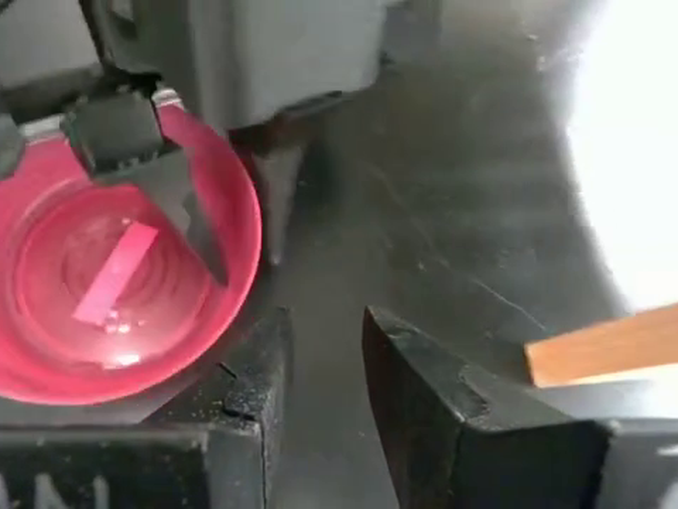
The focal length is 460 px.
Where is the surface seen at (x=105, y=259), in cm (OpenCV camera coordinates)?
(-10.0, 0.2, 18.8)

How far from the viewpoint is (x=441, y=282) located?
23.0 cm

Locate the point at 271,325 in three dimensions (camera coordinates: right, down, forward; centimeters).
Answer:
(-1.4, 1.4, 9.2)

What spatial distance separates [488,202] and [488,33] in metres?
0.127

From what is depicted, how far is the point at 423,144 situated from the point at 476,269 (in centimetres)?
7.4

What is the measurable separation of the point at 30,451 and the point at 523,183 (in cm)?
27.0

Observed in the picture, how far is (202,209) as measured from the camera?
167 millimetres

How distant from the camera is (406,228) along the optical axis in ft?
0.774

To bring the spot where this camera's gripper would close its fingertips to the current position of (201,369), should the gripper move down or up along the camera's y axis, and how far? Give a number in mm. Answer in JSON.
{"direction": "down", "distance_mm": 30}

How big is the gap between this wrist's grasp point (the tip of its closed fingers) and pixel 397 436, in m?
0.031

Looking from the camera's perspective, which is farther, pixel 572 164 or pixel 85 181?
pixel 572 164

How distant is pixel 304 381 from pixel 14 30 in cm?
22.9

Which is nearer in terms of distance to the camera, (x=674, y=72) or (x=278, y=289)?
(x=278, y=289)

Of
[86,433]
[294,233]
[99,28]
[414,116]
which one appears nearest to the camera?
[86,433]

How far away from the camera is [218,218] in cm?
19.5

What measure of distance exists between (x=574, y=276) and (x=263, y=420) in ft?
0.758

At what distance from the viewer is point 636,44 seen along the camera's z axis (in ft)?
1.105

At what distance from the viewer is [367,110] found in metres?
0.257

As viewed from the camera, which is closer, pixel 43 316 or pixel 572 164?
pixel 43 316

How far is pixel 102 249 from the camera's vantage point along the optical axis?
189mm

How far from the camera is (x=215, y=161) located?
18.8 centimetres

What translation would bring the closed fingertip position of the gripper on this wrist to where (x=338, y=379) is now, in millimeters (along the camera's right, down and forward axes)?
(0, 36, 91)

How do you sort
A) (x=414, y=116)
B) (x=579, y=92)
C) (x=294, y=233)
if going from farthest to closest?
(x=579, y=92), (x=414, y=116), (x=294, y=233)

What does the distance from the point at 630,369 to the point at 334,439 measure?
0.365ft

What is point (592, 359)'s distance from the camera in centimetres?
18.3

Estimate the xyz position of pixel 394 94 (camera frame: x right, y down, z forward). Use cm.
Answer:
(3.1, -9.2, 26.7)

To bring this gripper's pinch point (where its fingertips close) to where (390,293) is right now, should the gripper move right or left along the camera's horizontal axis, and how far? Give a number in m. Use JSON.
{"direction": "right", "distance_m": 0.024}
